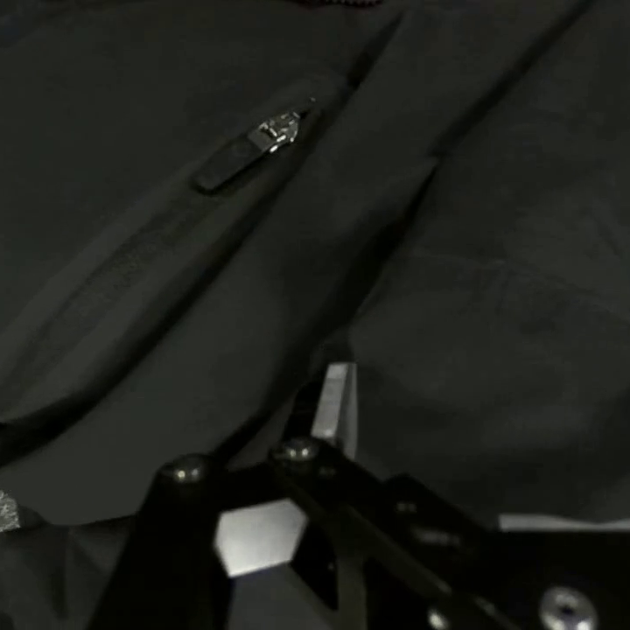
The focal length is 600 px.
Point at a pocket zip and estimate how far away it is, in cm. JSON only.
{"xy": [276, 132], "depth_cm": 17.5}
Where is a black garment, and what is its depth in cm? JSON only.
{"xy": [544, 221], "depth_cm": 15.2}
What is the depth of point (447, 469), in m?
0.153
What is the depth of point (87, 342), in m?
0.174
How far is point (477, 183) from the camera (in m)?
0.156
